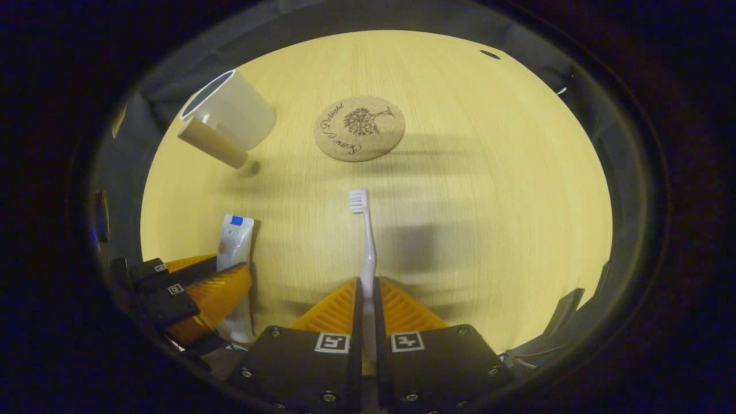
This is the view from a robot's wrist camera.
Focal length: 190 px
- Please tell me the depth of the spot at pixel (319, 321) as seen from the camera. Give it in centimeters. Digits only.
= 8.5
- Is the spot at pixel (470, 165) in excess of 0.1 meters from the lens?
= Yes
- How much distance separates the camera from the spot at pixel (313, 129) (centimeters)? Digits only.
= 16.1
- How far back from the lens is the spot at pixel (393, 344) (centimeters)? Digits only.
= 6.1
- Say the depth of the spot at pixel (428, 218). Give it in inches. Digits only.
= 5.4
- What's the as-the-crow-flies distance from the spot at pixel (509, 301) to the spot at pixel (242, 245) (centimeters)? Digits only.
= 24.8
